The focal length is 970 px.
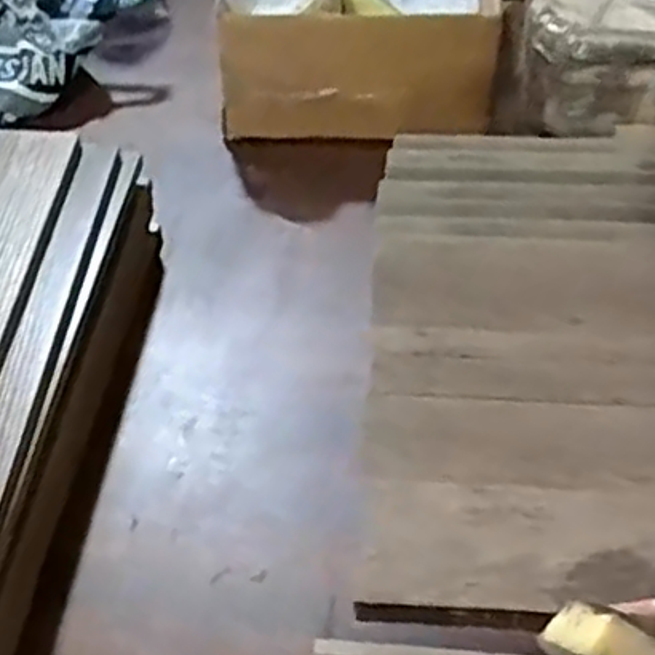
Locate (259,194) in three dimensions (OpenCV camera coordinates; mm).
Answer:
(-62, -120, 894)

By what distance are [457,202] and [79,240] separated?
10.87 inches

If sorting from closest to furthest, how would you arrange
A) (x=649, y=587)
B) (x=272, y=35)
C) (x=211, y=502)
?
(x=649, y=587) < (x=211, y=502) < (x=272, y=35)

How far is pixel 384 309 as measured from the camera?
2.264 feet

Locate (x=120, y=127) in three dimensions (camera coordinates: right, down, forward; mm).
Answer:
(-199, -191, 951)

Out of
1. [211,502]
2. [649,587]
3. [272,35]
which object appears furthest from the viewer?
[272,35]

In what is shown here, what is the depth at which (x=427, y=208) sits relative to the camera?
0.72m

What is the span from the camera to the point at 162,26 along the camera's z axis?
3.543ft

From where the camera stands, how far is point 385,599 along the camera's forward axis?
0.59m

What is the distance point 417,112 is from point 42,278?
378mm

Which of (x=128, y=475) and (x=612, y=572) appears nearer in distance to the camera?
(x=612, y=572)

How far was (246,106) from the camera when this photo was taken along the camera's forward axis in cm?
90.2

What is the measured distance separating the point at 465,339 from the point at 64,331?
27.3cm

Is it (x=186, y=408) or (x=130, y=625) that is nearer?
(x=130, y=625)

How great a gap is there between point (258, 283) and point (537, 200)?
24.1 centimetres

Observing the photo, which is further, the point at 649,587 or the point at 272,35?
the point at 272,35

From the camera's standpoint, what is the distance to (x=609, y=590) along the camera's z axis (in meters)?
0.59

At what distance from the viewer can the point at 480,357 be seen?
2.194ft

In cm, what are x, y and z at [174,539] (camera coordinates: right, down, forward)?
(-10.3, 14.2, 63.8)

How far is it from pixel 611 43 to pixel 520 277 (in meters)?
0.26

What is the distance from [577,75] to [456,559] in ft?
1.53

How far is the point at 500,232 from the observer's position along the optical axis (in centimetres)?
70.9

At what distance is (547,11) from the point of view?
2.901 ft
